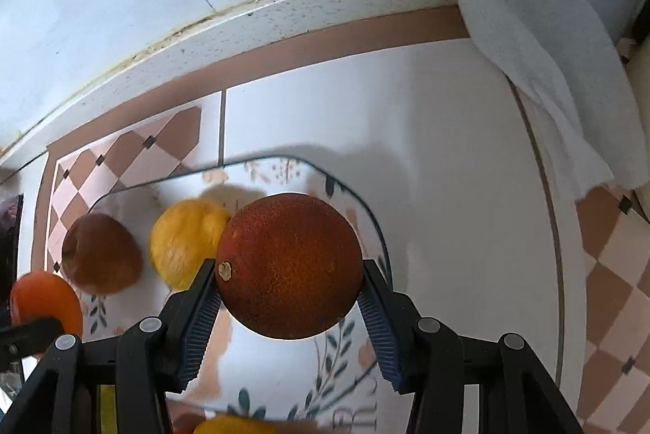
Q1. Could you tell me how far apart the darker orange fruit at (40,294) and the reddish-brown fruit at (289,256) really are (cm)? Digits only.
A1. 16.3

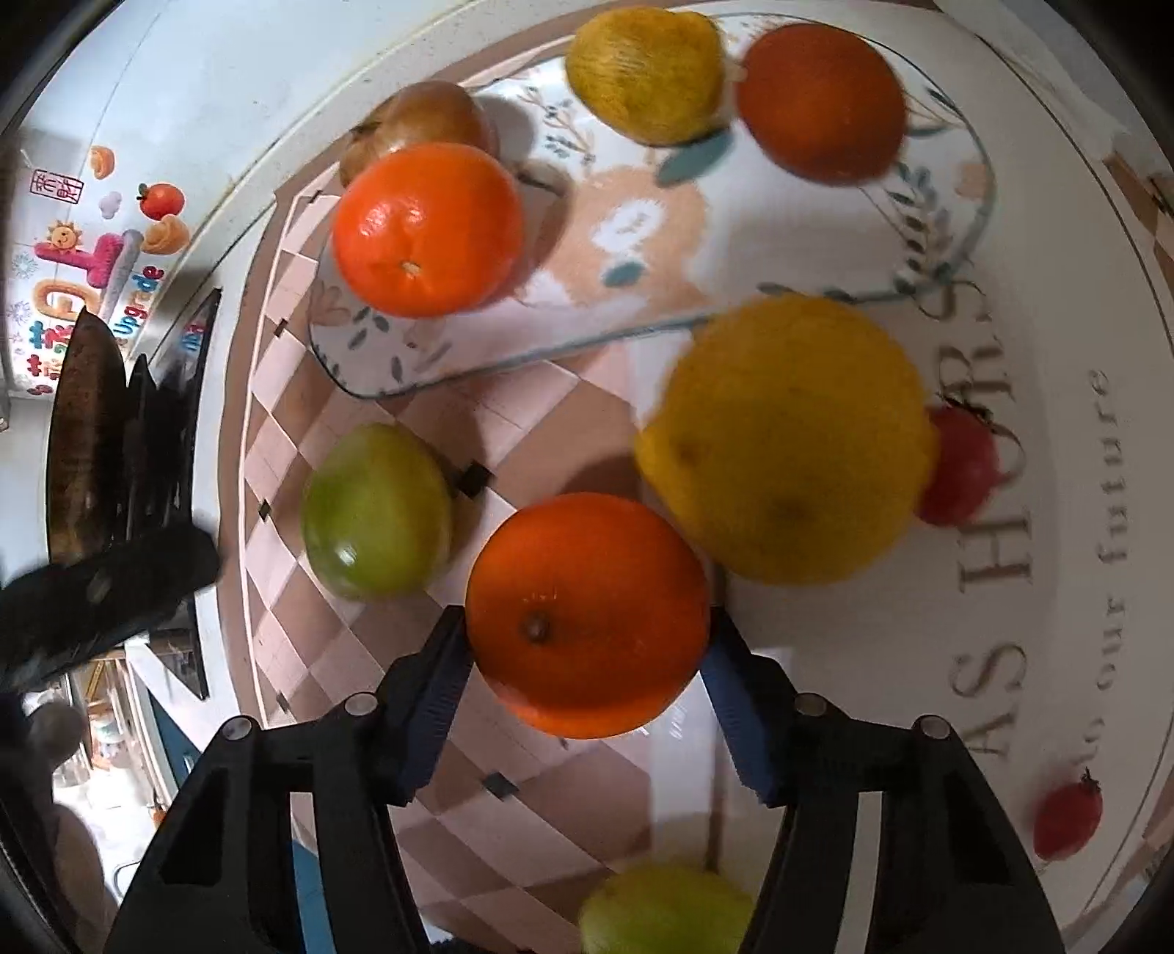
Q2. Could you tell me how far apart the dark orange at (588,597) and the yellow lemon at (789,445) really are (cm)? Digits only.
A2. 5.0

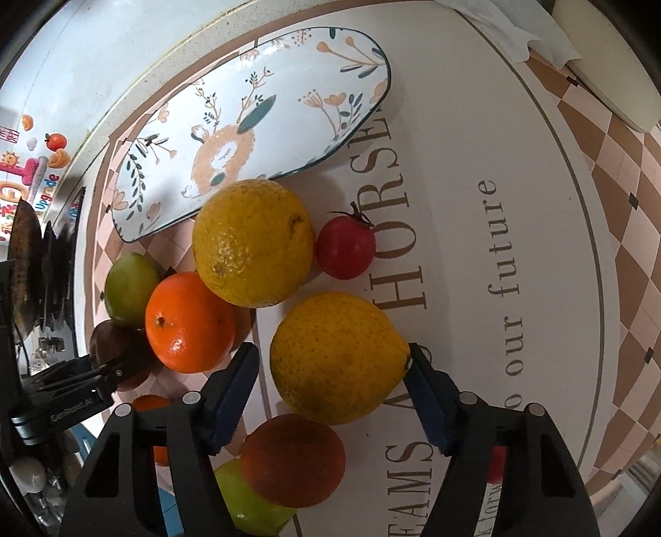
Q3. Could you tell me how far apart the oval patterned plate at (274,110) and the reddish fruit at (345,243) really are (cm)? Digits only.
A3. 12.4

